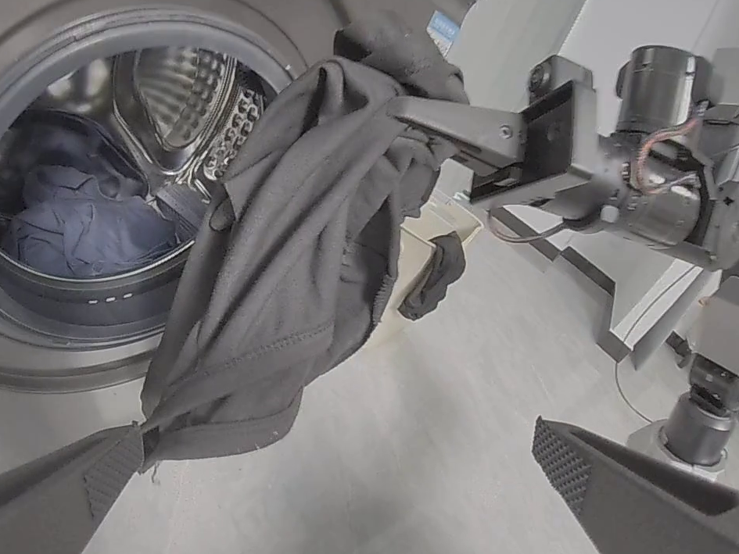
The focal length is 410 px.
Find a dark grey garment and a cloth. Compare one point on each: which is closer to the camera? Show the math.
Dark grey garment: pixel (290, 274), depth ~ 20.4 cm
Cloth: pixel (87, 220), depth ~ 44.8 cm
Depths: 20.4 < 44.8
Closer: dark grey garment
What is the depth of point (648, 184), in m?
0.20
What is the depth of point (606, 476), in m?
0.07
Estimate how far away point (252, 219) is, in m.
0.20
